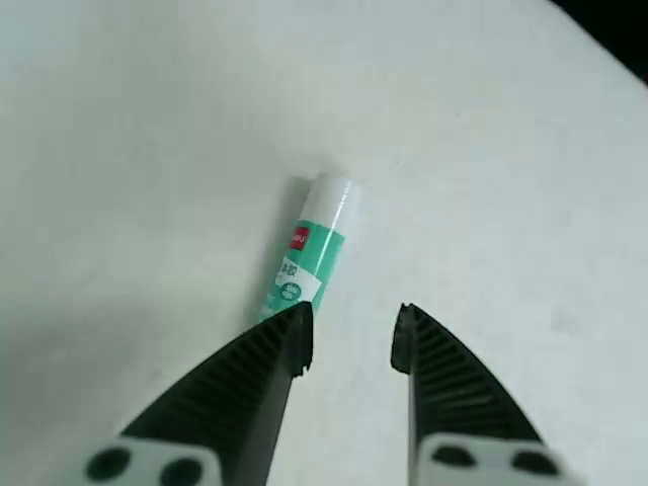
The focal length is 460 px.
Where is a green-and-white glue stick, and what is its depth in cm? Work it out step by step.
Location: (325, 223)
Endpoints: (290, 243), (334, 261)
Size in pixels = √((334 - 290)² + (261 - 243)²) = 48 px
Physical size ≈ 2.0 cm
Depth = focal length · physical size / size in pixels = 460 · 2.0 / 48 = 19.2 cm
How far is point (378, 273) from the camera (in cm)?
21.2
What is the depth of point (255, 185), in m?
0.202
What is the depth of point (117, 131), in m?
0.190
